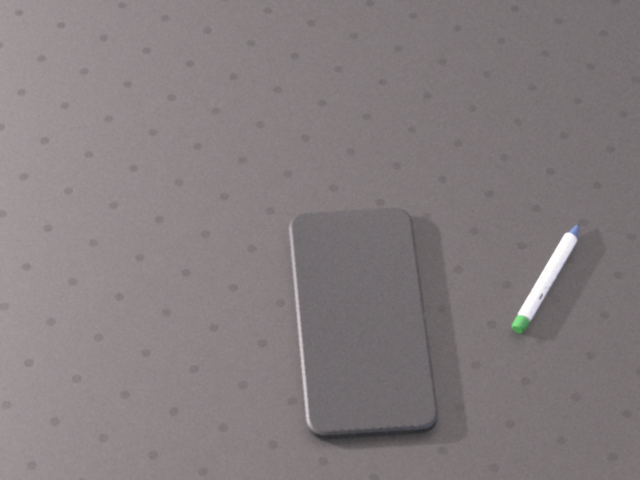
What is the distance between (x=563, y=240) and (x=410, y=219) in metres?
0.095

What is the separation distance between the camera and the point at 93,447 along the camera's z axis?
115.4 cm

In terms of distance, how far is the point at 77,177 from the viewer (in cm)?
126.6

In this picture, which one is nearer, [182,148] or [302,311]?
[302,311]

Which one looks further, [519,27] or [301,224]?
[519,27]

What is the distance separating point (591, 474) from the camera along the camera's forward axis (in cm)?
114.9

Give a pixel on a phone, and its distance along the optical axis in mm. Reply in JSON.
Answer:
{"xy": [361, 324], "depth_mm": 1196}

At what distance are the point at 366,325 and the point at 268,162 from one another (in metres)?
0.142

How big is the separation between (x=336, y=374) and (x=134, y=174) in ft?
0.650

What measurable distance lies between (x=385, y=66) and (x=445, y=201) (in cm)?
11.6

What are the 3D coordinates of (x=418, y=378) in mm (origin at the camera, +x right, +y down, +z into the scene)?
(58, 81, 1174)

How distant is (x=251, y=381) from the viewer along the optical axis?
3.875 ft

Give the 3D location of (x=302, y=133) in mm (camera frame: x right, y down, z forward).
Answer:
(-11, -69, 1289)

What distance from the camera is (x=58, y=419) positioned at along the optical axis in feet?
3.820

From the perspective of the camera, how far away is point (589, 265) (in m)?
1.233

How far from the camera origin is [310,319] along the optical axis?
1.197 m

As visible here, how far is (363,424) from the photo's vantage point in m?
1.156

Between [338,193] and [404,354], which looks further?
[338,193]
